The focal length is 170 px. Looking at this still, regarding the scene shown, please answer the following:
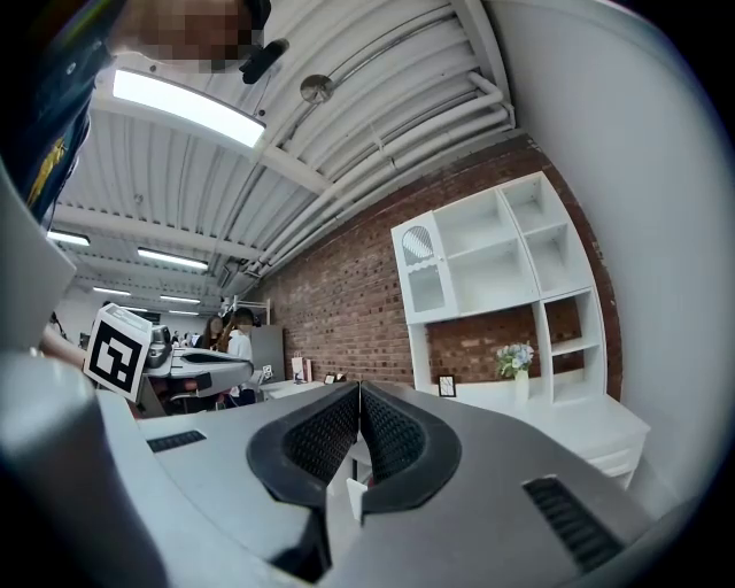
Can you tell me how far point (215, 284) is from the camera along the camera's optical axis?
3472 millimetres

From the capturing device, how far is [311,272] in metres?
2.12

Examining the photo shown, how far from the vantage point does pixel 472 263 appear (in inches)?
38.03

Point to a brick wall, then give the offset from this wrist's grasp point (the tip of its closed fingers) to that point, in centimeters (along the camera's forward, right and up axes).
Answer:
(346, 300), offset (161.0, -18.6, -0.7)

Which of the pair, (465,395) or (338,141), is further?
(338,141)

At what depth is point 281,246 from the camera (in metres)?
2.19

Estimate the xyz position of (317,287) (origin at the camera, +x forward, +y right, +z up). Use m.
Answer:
(2.019, -0.571, 0.078)

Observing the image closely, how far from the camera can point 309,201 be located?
1.90 metres

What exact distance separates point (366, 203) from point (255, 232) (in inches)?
69.50

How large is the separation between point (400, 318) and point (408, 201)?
1023 mm

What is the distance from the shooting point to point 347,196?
148.5cm

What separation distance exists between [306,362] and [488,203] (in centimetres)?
222.7

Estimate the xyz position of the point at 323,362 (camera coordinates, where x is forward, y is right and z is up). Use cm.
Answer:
(182.6, -46.9, -75.5)

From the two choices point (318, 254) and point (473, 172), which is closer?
point (473, 172)

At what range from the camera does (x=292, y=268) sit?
2456 mm

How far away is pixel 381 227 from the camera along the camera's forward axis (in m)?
1.55

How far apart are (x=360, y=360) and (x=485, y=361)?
1020 mm
